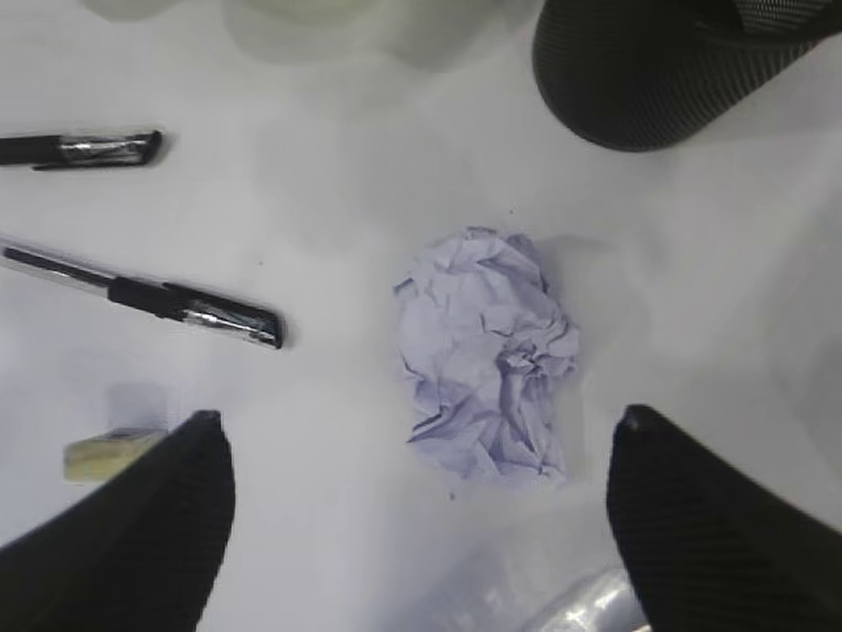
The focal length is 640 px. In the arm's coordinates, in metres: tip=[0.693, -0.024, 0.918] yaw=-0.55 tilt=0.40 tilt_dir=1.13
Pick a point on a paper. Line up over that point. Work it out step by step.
Paper: pixel (491, 356)
Spot straight below the gripper: (424, 360)
Offset right in the picture ≈ 0.021 m
Offset up in the picture ≈ 0.002 m
Picture right, in the arm's axes = (cos(yaw), sin(yaw)) = (cos(-0.55), sin(-0.55)) = (0.853, -0.523)
Picture up, in the arm's axes = (-sin(yaw), cos(yaw)) = (0.523, 0.853)
Move = offset right × picture right + offset up × picture up = 0.021 × (0.853, -0.523) + 0.002 × (0.523, 0.853) = (0.019, -0.009) m
Goal = tip + move = (0.693, -0.024) + (0.019, -0.009) = (0.712, -0.033) m
Length of the move = √(0.019² + (-0.009)²) = 0.021 m
Already lined up (within 0.02 m)? 0.021 ≥ 0.02, so no
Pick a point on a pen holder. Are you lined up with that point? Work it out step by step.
Pen holder: pixel (658, 73)
Spot straight below the gripper: (424, 360)
Offset right in the picture ≈ 0.067 m
Offset up in the picture ≈ 0.084 m
Picture right, in the arm's axes = (cos(yaw), sin(yaw)) = (cos(-0.55), sin(-0.55)) = (0.853, -0.523)
Picture up, in the arm's axes = (-sin(yaw), cos(yaw)) = (0.523, 0.853)
Move = offset right × picture right + offset up × picture up = 0.067 × (0.853, -0.523) + 0.084 × (0.523, 0.853) = (0.101, 0.037) m
Goal = tip + move = (0.693, -0.024) + (0.101, 0.037) = (0.794, 0.013) m
Length of the move = √(0.101² + 0.037²) = 0.108 m
Lined up (within 0.02 m)? 0.108 ≥ 0.02, so no
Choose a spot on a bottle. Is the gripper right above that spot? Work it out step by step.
Bottle: pixel (592, 606)
Spot straight below the gripper: (424, 360)
Offset right in the picture ≈ 0.061 m
Offset up in the picture ≈ -0.095 m
Picture right, in the arm's axes = (cos(yaw), sin(yaw)) = (cos(-0.55), sin(-0.55)) = (0.853, -0.523)
Picture up, in the arm's axes = (-sin(yaw), cos(yaw)) = (0.523, 0.853)
Move = offset right × picture right + offset up × picture up = 0.061 × (0.853, -0.523) + (-0.095) × (0.523, 0.853) = (0.002, -0.113) m
Goal = tip + move = (0.693, -0.024) + (0.002, -0.113) = (0.695, -0.137) m
Length of the move = √(0.002² + (-0.113)²) = 0.113 m
Lined up (within 0.02 m)? 0.113 ≥ 0.02, so no
